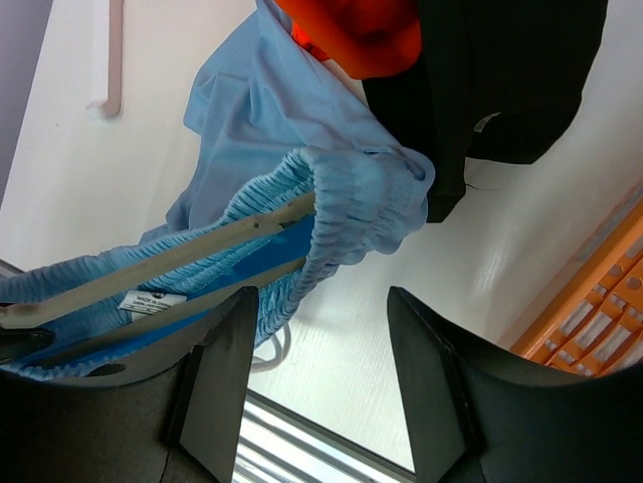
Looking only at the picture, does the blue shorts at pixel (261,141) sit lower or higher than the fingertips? higher
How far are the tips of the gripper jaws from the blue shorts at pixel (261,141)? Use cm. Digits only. 31.9
